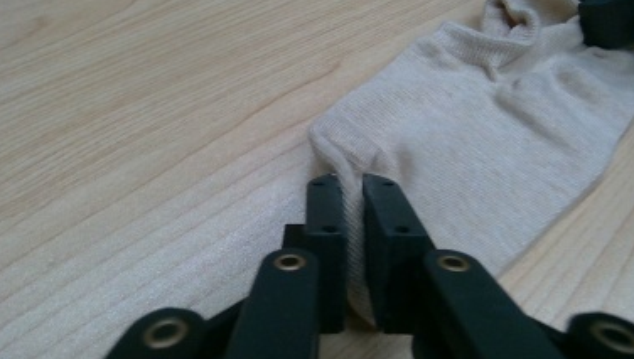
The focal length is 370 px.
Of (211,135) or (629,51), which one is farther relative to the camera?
(629,51)

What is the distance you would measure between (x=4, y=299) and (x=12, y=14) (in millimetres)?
133

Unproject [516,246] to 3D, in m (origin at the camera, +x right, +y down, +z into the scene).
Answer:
(0.053, 0.018, 0.097)

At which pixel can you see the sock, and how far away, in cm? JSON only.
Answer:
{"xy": [478, 127], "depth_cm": 12.3}

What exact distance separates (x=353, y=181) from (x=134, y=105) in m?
0.093

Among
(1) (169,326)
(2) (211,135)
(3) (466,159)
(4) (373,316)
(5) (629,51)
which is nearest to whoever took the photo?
(1) (169,326)

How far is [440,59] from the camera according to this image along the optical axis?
15.0 centimetres

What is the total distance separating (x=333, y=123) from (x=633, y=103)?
0.114 metres

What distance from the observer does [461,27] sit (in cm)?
15.2

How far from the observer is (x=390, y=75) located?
5.60 inches

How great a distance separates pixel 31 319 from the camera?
9.8 cm

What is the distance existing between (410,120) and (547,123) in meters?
0.045

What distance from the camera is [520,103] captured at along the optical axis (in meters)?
0.129

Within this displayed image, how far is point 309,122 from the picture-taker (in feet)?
0.445

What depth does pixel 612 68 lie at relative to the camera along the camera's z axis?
0.149 meters

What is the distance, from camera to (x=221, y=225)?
11.5 cm

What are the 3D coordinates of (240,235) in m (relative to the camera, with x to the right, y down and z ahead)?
(-0.024, 0.017, 0.113)

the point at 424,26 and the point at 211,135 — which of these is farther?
the point at 424,26
